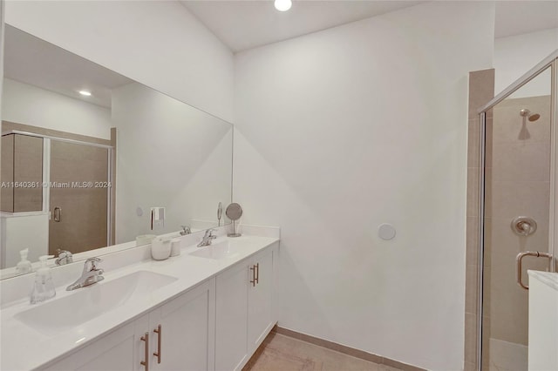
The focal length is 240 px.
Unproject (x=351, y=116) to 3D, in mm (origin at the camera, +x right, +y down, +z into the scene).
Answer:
(588, -560, 1913)

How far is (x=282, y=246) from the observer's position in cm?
215

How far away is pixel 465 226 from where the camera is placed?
163 cm

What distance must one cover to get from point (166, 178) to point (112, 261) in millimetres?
641

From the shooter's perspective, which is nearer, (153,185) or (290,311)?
(153,185)

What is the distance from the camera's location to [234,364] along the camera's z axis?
4.95ft

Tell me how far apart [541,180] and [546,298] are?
53 centimetres

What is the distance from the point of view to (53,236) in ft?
3.79

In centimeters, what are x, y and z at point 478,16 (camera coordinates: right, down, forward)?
(134, -114, 159)

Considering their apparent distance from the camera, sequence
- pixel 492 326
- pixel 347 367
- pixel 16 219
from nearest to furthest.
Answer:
pixel 16 219, pixel 492 326, pixel 347 367

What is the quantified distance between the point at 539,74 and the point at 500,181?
59 centimetres

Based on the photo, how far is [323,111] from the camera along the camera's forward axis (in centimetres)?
201

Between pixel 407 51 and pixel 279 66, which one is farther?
pixel 279 66

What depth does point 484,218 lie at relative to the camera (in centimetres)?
154

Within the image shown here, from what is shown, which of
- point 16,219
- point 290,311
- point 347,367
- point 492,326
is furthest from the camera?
point 290,311

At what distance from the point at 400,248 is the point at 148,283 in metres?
1.70

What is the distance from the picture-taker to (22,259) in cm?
104

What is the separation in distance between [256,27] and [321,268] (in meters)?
2.13

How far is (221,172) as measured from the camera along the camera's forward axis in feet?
7.54

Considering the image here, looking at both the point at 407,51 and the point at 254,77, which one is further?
the point at 254,77

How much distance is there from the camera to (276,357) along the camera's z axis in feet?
6.07

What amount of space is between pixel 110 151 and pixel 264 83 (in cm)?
143

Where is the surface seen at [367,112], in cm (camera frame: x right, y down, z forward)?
(70, -57, 187)
